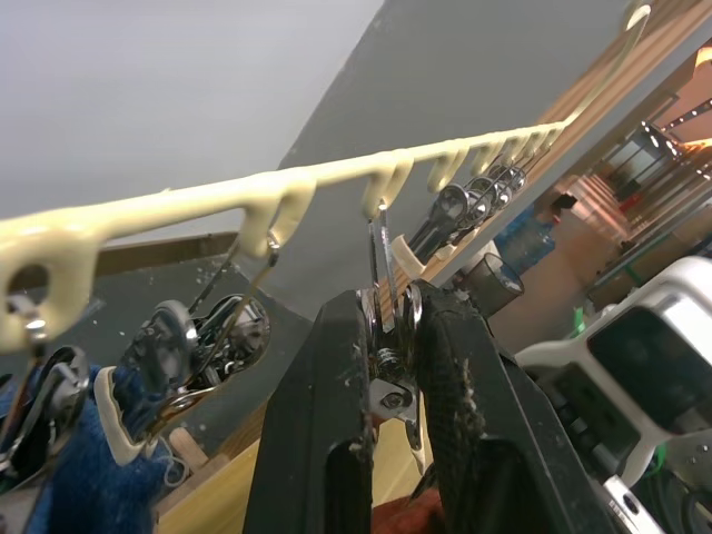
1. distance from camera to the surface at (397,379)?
Depth: 10.0 centimetres.
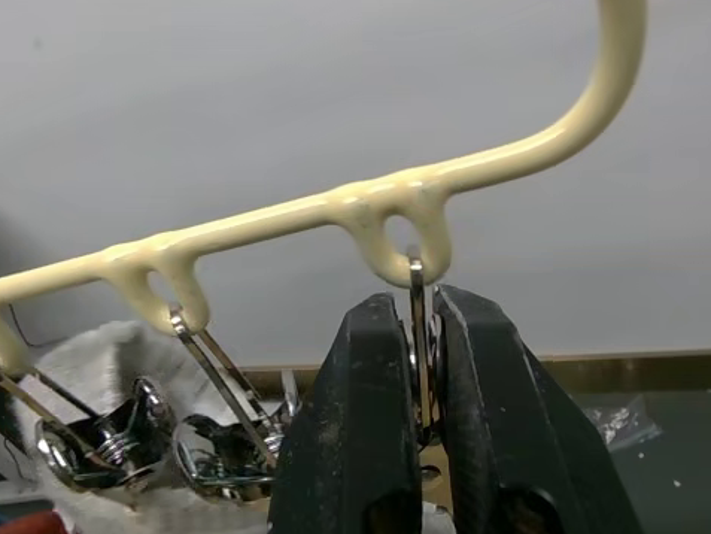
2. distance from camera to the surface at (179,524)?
Depth: 12.9 centimetres.
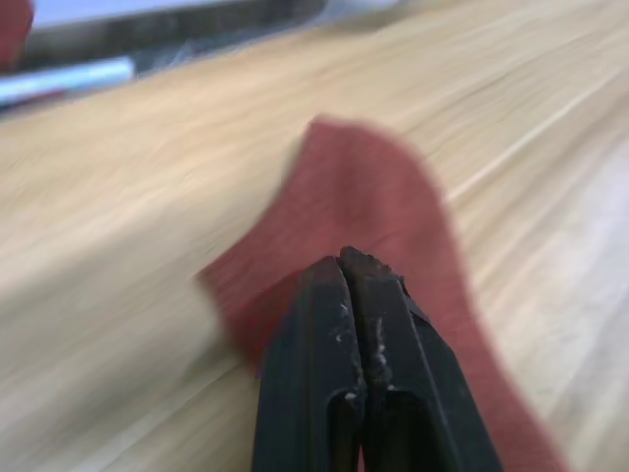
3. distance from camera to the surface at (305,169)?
Depth: 13.3 centimetres.
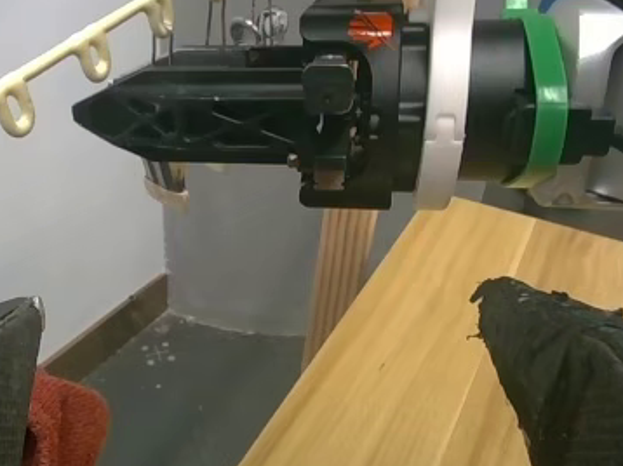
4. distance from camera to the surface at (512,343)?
Depth: 10.1 centimetres.
